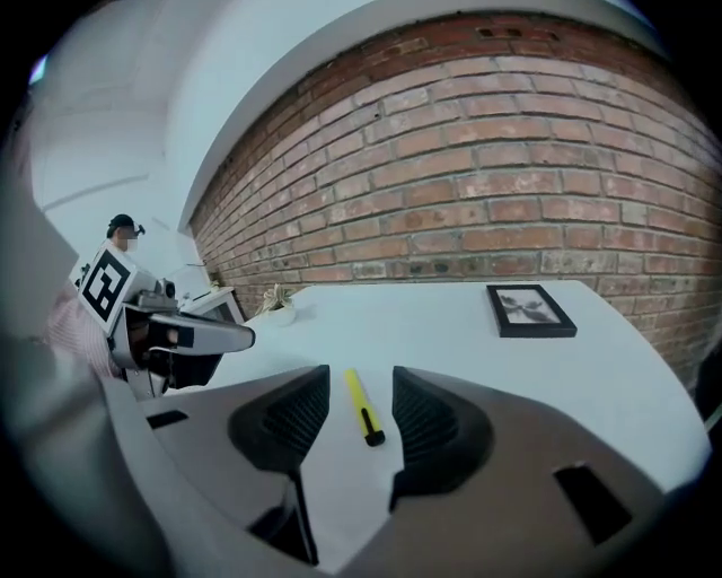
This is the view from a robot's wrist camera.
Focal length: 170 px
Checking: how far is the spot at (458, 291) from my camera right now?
The image puts the spot at (458, 291) at a depth of 33.0 cm.

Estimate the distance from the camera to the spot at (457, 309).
The spot at (457, 309) has a depth from the camera of 27.2 cm.

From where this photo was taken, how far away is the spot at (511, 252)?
The depth of the spot at (511, 252) is 29.6 cm.

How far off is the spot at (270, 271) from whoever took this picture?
From where the picture was taken, the spot at (270, 271) is about 72.7 cm away.

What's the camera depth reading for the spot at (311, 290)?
The distance from the camera to the spot at (311, 290) is 56.6 cm.

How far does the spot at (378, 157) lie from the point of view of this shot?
The spot at (378, 157) lies at roughly 35.3 cm from the camera.

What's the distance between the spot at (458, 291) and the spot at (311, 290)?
Taking depth into account, the spot at (458, 291) and the spot at (311, 290) are 44.2 cm apart.

